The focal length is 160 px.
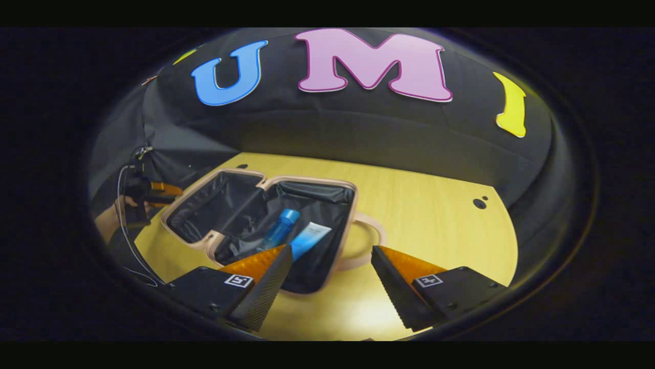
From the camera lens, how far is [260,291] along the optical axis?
0.204 ft

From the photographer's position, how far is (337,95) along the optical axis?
0.315 m

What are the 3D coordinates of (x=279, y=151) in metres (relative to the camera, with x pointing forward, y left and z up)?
(0.585, 0.198, 0.207)

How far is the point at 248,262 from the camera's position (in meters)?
0.099

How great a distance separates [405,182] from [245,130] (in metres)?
0.642

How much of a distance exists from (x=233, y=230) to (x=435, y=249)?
454 millimetres

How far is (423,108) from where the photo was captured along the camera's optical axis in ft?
0.857

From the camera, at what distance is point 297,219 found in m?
0.347

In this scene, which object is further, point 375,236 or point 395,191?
point 395,191

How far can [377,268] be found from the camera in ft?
0.388

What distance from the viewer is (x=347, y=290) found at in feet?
0.727

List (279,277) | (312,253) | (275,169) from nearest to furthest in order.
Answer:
(279,277), (312,253), (275,169)

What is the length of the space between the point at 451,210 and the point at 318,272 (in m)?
0.419

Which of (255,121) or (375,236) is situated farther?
(255,121)

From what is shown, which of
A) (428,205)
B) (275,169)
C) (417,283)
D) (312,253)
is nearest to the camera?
(417,283)

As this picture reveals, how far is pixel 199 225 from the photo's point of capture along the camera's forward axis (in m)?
0.281

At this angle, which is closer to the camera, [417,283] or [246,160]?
[417,283]

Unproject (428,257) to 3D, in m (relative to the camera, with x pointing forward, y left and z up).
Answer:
(0.256, -0.219, -0.149)

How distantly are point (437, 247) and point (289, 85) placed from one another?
611 millimetres

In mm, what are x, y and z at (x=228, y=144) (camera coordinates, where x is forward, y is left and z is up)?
(598, 488, 291)

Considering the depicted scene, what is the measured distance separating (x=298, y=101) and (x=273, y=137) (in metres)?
0.207

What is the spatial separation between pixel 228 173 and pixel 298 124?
0.941ft

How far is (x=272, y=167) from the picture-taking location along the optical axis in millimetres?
540
